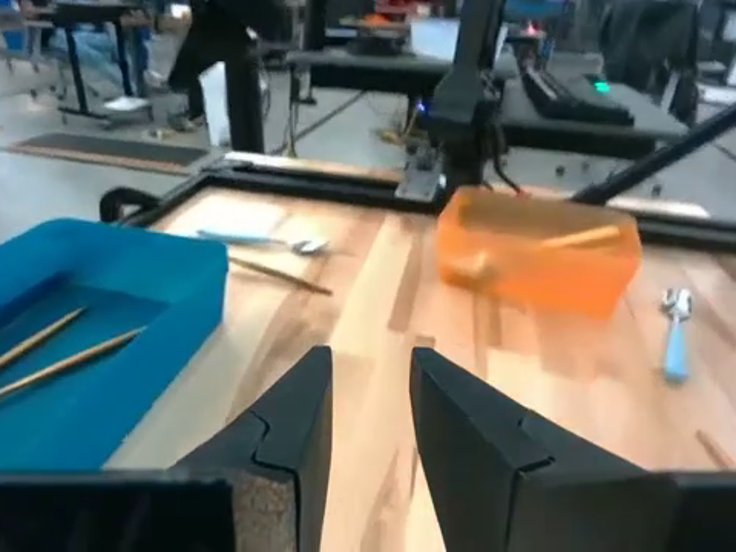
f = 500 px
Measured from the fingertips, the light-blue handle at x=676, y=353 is 416 millimetres away.
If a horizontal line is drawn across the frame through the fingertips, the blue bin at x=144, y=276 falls above it.
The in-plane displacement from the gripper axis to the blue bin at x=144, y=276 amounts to 180 millimetres left and 97 millimetres down.
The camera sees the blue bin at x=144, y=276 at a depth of 456 millimetres.
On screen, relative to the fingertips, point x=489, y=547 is lower.
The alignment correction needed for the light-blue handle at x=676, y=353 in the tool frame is 281 millimetres right and 143 millimetres down.
